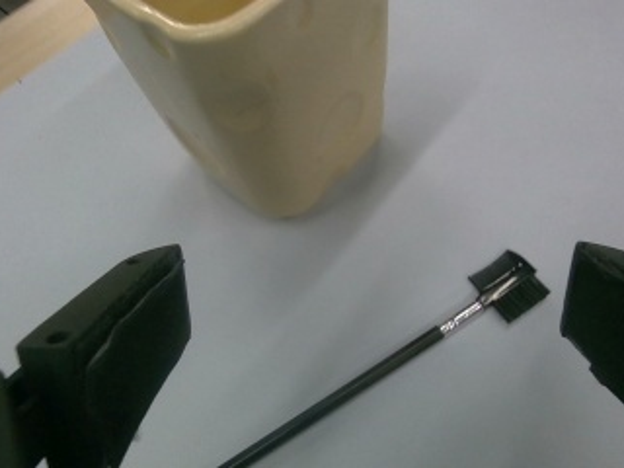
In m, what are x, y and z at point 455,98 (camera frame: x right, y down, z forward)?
(0.077, -0.073, 0.223)

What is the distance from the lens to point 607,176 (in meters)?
0.193

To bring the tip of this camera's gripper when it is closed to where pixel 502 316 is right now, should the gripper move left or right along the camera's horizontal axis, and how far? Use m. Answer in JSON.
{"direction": "right", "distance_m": 0.064}

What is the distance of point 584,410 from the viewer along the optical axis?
154 millimetres

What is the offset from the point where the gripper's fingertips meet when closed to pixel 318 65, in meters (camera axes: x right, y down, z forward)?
(-0.013, -0.061, 0.021)

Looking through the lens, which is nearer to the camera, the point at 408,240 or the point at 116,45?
the point at 116,45

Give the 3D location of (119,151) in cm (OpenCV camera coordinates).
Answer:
(-10.4, -4.5, 23.5)

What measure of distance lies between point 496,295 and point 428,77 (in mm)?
127

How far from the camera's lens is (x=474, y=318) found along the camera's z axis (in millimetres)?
174

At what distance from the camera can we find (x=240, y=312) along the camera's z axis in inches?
7.41

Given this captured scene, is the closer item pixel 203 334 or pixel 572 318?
pixel 572 318

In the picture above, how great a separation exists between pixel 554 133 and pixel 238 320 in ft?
0.587

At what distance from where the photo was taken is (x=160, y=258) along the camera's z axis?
0.087 meters

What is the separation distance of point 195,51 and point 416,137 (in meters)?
0.135

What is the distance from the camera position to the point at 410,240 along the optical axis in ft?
0.630

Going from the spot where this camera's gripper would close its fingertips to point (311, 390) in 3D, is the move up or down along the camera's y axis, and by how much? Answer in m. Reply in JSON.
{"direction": "down", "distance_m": 0.056}

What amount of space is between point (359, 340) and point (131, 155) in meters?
0.156

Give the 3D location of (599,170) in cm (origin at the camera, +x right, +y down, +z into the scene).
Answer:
(13.8, -3.0, 19.5)

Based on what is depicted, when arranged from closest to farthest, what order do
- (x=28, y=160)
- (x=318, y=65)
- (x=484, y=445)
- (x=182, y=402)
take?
(x=318, y=65) → (x=484, y=445) → (x=182, y=402) → (x=28, y=160)

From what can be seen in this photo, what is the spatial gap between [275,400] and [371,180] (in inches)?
4.33

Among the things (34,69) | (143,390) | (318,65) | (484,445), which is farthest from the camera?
(34,69)

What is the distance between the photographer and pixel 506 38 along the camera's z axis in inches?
9.32

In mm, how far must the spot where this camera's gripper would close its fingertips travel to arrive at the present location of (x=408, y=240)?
85

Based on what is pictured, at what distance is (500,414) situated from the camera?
0.158 metres

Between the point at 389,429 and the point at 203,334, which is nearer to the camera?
the point at 389,429

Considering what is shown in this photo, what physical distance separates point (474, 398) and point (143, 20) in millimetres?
168

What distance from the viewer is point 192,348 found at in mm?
185
